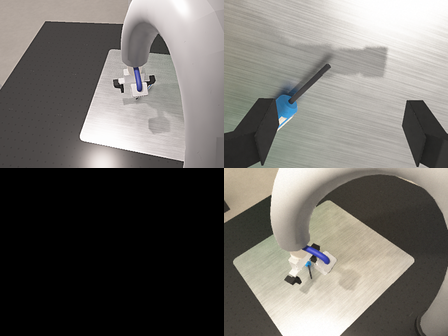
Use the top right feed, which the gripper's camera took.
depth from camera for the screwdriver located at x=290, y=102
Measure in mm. 193
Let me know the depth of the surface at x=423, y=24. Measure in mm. 166
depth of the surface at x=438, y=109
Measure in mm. 206
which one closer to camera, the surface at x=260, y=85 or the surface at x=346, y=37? surface at x=346, y=37
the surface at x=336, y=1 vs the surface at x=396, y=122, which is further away surface at x=396, y=122
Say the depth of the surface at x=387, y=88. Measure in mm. 197
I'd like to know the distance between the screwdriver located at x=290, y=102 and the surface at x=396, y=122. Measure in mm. 106
